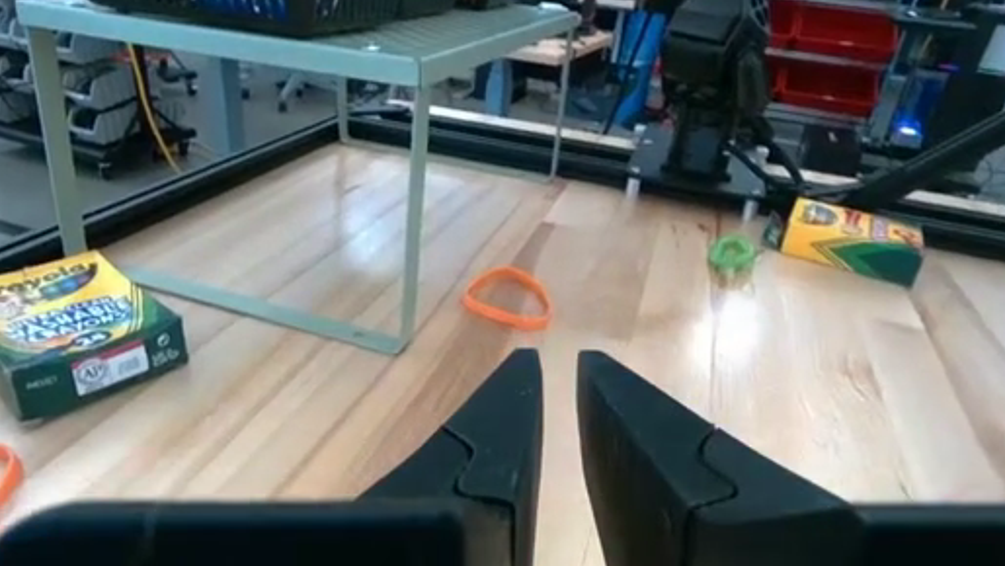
> Suppose a robot drags the box at <847, 239> a little to the left. Relative to the image, is that toward the centre or away from the centre?
Toward the centre
> When the box at <847, 239> is dragged toward the photo's centre, which side of it leads, right or left?
Left
